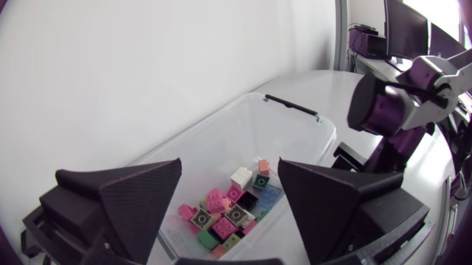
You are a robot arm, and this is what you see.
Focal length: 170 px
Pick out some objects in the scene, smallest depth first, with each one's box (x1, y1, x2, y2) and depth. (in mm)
1. light green toy brick: [222, 233, 241, 250], 226 mm
2. dark green toy brick: [197, 230, 219, 250], 230 mm
3. pink toy brick: [212, 217, 237, 239], 248 mm
4. pink toy brick: [178, 204, 196, 222], 268 mm
5. pink toy brick: [206, 197, 225, 213], 289 mm
6. blue toy brick: [257, 185, 282, 210], 298 mm
7. pink toy brick: [205, 188, 223, 201], 324 mm
8. pink toy brick: [224, 186, 243, 203], 326 mm
9. dark green toy brick: [252, 174, 270, 190], 342 mm
10. white toy brick: [230, 167, 252, 190], 345 mm
11. pink toy brick: [258, 160, 270, 176], 355 mm
12. clear plastic bin: [133, 93, 336, 261], 362 mm

